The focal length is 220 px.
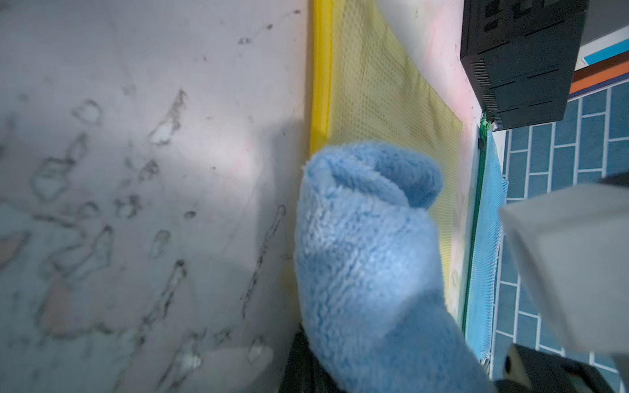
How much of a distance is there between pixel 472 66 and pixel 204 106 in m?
0.319

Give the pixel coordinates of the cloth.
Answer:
(368, 255)

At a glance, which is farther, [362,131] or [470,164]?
[470,164]

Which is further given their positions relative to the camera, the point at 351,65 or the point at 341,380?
the point at 351,65

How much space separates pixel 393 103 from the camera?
0.140 metres

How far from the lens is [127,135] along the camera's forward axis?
0.179 ft

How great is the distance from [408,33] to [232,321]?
19.2 centimetres

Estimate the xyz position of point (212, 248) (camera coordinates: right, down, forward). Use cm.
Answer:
(-3.0, 1.1, 6.9)

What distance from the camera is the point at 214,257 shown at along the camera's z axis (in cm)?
7.0

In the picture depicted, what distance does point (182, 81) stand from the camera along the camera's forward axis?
0.203ft

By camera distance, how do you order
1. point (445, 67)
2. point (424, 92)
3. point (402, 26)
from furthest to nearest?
point (445, 67)
point (424, 92)
point (402, 26)

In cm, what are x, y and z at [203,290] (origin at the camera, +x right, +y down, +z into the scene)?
(-3.2, 2.3, 6.8)

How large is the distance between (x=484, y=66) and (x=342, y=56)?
255 mm

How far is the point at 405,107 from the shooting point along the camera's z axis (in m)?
0.153

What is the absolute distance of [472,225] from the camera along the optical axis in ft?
1.103

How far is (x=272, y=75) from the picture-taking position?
80 millimetres

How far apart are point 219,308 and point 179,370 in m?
0.018

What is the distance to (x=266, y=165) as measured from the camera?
0.080 meters
